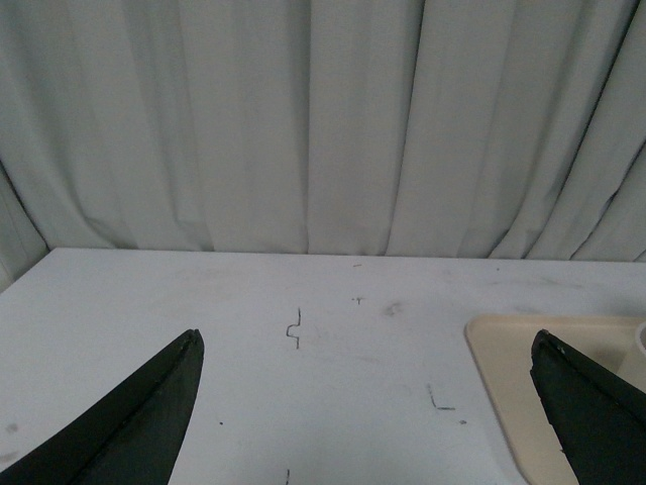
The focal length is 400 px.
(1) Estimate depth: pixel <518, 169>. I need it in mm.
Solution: 522
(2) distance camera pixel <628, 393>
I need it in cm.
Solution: 7.6
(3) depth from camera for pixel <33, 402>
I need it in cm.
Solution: 38.6
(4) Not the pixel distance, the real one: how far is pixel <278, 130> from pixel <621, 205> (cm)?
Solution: 47.3
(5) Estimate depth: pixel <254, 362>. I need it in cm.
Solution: 43.4
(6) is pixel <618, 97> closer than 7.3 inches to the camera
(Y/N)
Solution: N
